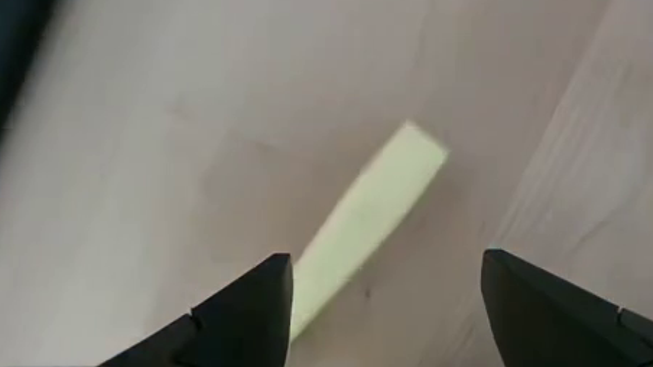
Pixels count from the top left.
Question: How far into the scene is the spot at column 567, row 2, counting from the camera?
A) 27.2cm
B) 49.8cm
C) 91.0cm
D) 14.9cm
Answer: D) 14.9cm

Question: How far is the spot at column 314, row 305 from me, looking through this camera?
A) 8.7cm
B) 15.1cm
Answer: B) 15.1cm

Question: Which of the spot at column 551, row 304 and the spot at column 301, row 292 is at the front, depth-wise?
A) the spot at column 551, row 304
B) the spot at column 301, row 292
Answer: A) the spot at column 551, row 304

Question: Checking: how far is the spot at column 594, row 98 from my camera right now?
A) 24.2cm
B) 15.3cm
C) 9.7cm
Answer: B) 15.3cm

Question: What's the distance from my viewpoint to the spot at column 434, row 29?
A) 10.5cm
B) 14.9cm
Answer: B) 14.9cm

